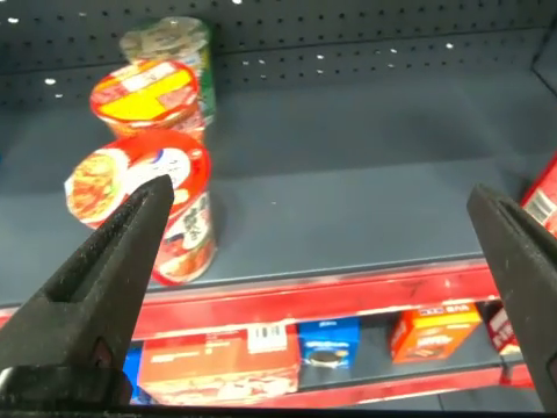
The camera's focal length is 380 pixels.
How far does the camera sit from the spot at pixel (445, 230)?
14.2 inches

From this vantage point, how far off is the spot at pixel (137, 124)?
12.3 inches

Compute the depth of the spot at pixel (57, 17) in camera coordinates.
17.2 inches

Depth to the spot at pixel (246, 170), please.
16.8 inches

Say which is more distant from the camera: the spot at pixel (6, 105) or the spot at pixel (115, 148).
the spot at pixel (6, 105)

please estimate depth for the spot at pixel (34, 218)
15.6 inches

